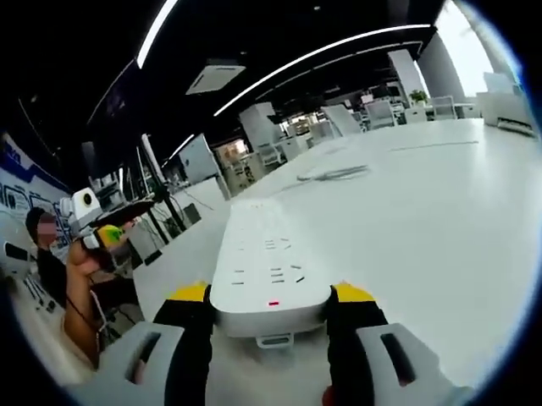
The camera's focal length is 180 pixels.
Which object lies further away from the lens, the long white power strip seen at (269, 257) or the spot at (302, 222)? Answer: The spot at (302, 222).
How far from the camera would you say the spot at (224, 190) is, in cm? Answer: 234.4 cm or so.
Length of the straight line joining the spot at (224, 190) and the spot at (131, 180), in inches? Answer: It's about 53.6 in.
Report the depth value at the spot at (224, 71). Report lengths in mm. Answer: Somewhere near 2520 mm.
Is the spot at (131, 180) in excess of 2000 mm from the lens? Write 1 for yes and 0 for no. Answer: 0
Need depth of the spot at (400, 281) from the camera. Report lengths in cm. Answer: The spot at (400, 281) sits about 9.7 cm away.
